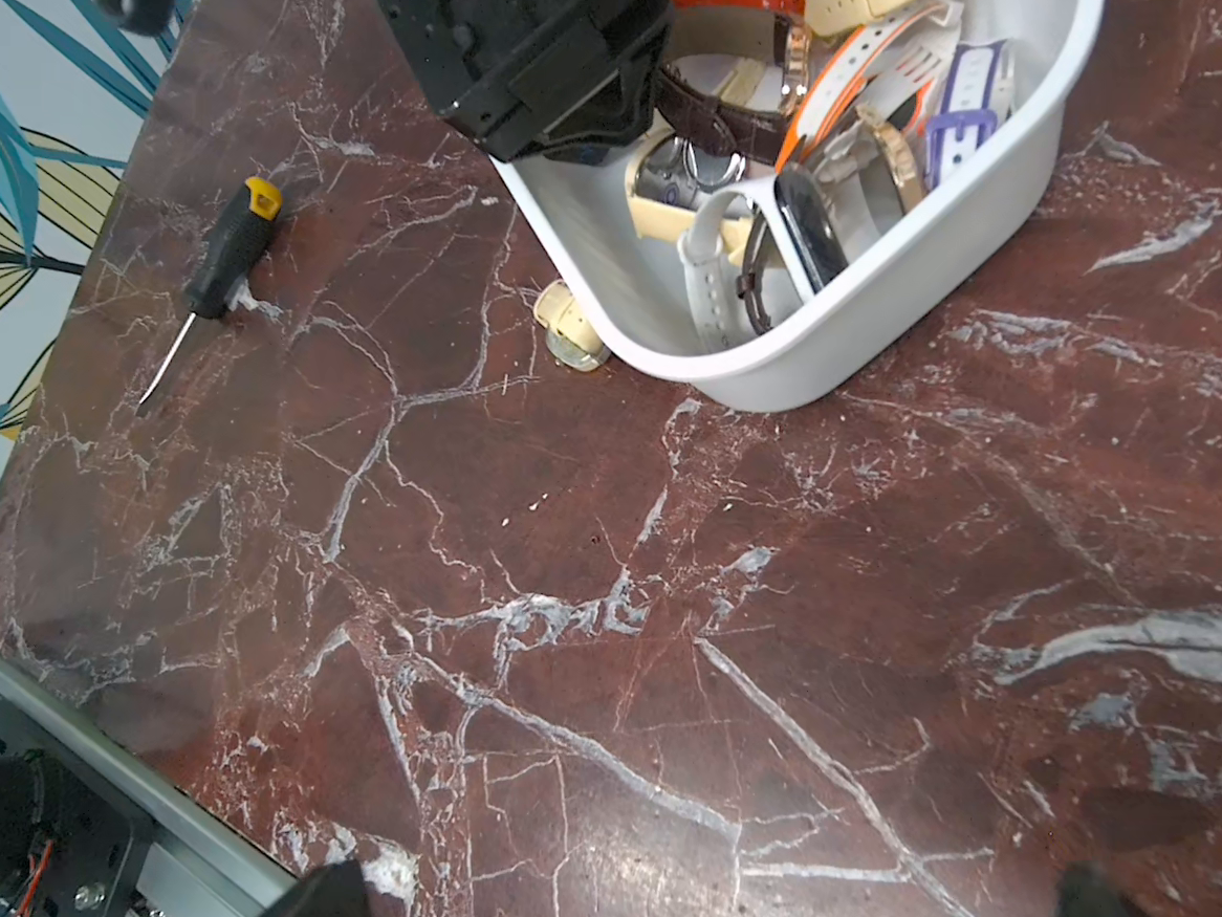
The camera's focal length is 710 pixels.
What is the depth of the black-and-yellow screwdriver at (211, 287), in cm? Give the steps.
Physical size ≈ 16.0 cm
Endpoints: (140, 412), (271, 183)
Size in the image = sqrt((271 - 140)^2 + (412 - 183)^2) = 264 px
Depth = focal length * physical size / size in the image = 710 * 16.0 / 264 = 43.0 cm
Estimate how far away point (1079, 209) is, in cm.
22.7
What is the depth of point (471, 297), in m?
0.345
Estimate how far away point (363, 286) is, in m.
0.385
